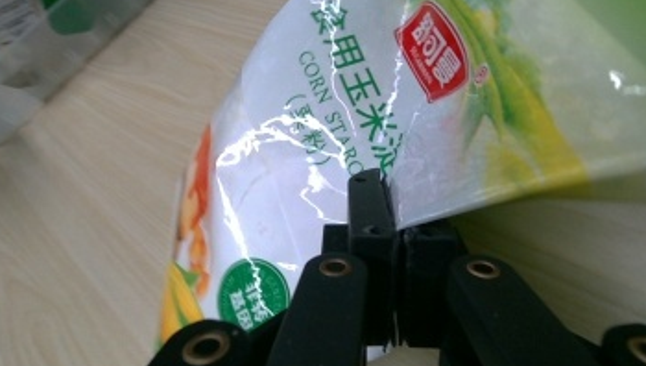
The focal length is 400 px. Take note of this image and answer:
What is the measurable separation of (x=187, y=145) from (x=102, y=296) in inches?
3.86

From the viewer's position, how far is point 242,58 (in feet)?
0.930

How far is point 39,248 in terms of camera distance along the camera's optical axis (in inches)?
10.56

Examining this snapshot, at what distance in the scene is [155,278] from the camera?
212 millimetres

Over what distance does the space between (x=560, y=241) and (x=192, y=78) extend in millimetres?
259

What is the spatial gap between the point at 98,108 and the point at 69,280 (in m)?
0.156

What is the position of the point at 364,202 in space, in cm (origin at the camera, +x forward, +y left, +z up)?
(8.8, -0.9, -0.4)

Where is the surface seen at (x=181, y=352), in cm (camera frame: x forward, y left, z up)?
(5.6, 1.9, -2.3)

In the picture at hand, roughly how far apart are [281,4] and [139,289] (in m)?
0.217

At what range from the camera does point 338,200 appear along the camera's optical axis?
5.05 inches

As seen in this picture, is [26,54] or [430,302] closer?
[430,302]

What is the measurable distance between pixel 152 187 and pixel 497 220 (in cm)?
19.9

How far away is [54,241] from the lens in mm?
266

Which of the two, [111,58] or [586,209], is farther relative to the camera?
[111,58]

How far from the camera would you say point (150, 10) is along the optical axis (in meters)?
0.397

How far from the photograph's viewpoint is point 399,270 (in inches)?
3.15

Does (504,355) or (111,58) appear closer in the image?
(504,355)

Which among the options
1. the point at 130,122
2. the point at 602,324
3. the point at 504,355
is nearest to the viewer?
the point at 504,355

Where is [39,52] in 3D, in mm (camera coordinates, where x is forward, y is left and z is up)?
(355, 244, 113)

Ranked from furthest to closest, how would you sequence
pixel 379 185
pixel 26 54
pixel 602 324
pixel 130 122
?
pixel 26 54
pixel 130 122
pixel 602 324
pixel 379 185

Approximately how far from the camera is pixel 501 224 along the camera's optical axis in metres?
0.150

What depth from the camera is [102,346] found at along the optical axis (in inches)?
8.00
